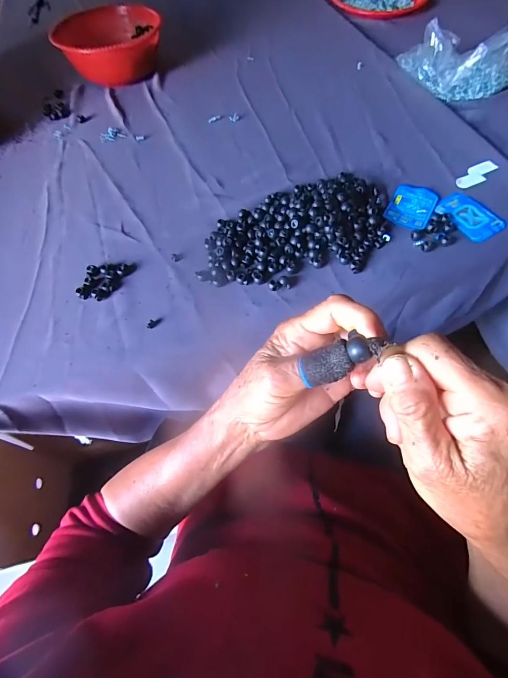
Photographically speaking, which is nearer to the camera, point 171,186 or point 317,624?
point 317,624

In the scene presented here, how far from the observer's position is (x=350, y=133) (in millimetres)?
669

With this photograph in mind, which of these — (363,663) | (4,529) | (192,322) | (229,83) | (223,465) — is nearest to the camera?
(363,663)

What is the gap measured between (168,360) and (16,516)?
0.507 meters

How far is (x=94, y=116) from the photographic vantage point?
76.6cm

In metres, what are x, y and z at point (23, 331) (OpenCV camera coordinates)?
(-0.313, -0.009, 0.476)

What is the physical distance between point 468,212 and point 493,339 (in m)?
0.308

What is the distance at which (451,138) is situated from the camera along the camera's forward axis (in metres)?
0.641

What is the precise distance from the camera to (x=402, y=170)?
23.90 inches

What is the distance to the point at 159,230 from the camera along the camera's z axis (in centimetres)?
56.4

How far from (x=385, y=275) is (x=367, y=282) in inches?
1.14

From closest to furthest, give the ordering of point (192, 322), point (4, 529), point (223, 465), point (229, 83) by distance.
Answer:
1. point (223, 465)
2. point (192, 322)
3. point (4, 529)
4. point (229, 83)

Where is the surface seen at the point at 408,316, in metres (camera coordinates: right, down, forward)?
(0.243, -0.035, 0.540)

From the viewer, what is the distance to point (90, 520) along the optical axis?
0.924 feet

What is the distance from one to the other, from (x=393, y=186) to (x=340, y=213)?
0.150m

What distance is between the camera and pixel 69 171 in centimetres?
67.0

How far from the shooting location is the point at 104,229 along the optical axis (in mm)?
576

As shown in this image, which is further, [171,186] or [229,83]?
[229,83]

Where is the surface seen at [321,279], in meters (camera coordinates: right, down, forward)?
(0.096, -0.083, 0.488)

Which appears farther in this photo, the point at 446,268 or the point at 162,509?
the point at 446,268

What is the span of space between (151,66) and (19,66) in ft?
1.350

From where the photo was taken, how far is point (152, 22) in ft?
2.627

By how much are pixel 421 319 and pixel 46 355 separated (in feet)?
1.817
